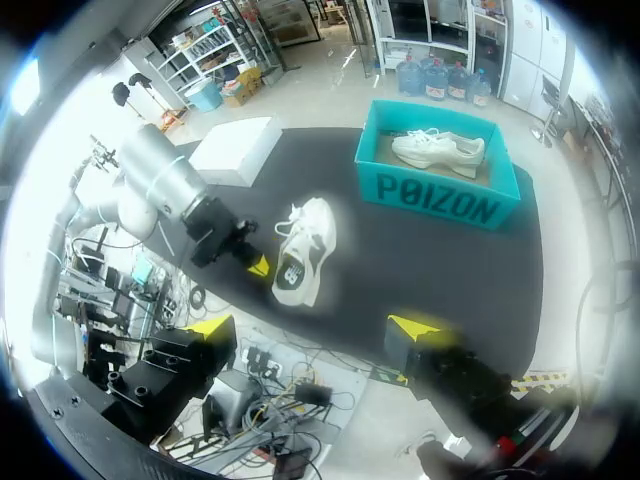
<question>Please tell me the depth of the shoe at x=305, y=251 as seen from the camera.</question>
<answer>approx. 463 millimetres</answer>
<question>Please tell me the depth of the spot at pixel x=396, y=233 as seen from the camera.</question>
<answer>approx. 509 millimetres</answer>
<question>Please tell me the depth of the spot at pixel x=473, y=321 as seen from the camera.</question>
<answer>approx. 369 millimetres</answer>
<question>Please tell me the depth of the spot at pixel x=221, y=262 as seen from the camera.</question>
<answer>approx. 636 millimetres</answer>
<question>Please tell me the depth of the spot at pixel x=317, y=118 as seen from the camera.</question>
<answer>approx. 1941 millimetres</answer>
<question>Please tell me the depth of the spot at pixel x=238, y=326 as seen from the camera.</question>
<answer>approx. 1235 millimetres</answer>
